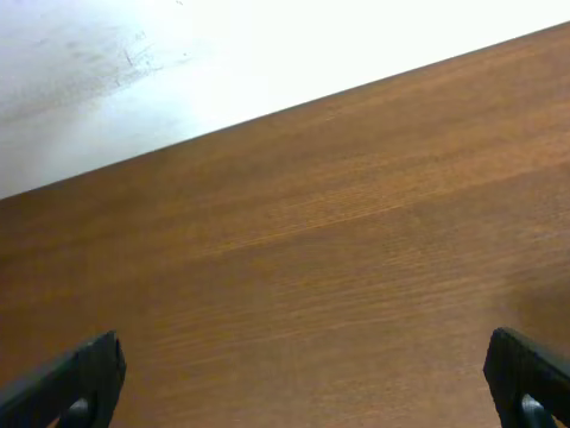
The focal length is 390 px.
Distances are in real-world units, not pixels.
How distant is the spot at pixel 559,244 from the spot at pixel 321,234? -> ~223 millimeters
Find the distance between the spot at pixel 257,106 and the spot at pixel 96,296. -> ~286 millimeters
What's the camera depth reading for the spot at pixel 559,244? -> ~335 millimeters
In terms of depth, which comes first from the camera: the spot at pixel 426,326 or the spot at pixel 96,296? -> The spot at pixel 426,326
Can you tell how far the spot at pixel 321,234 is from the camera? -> ~401 millimeters
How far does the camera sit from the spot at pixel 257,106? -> ~446 millimeters
